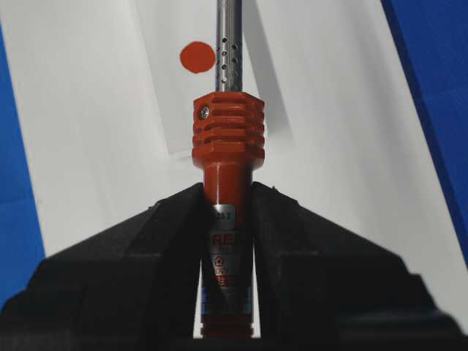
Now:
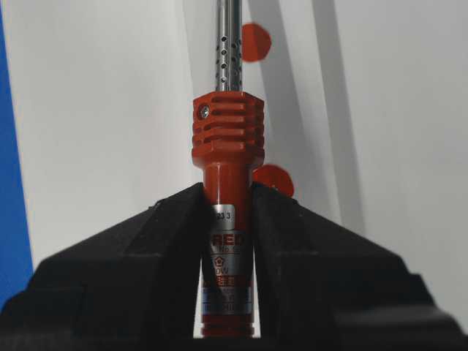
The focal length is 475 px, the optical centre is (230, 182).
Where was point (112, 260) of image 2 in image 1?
on the gripper
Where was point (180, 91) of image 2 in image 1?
[131, 13]
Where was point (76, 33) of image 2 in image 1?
out of view
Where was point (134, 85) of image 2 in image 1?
[96, 13]
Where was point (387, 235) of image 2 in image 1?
[299, 98]
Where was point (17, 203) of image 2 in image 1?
[11, 112]
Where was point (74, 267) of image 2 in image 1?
on the gripper
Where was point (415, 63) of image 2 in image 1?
out of view
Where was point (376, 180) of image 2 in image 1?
[286, 58]
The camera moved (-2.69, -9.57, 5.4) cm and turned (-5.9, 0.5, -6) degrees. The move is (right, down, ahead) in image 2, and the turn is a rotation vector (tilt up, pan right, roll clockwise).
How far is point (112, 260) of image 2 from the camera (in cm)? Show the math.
Match in image 1: it moves with the camera, so can't triangulate
Depth: about 7.9 cm
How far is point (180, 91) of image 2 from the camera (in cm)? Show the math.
Match in image 1: (131, 13)
Lens distortion: small
Without the rotation = (131, 13) rotated by (5.9, -0.5, 6) degrees = (144, -55)
Disparity in y = -55 - 91 = -146 px
Pixels from centre = -55 - 182 = -237 px
Depth = (focal length * move down - pixels from centre * move ahead) / disparity = (475 * (-9.57) - (-237) * 5.4) / (-146) = (-4545.75 - (-1279.8)) / (-146) = -3265.95 / (-146) = 22.4 cm
